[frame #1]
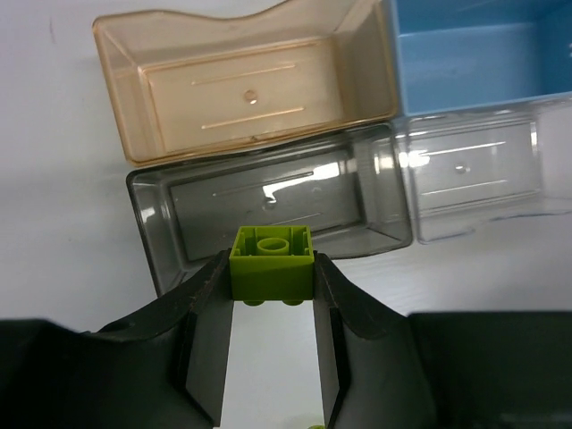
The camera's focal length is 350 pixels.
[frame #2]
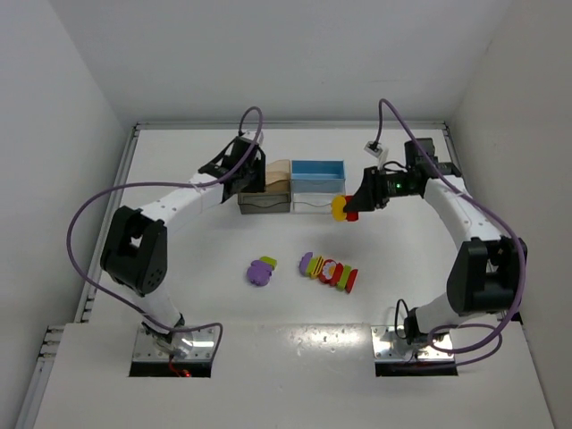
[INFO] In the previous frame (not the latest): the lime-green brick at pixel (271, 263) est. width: 3.1cm
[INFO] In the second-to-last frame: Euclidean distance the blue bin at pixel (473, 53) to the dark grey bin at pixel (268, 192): 20.0cm
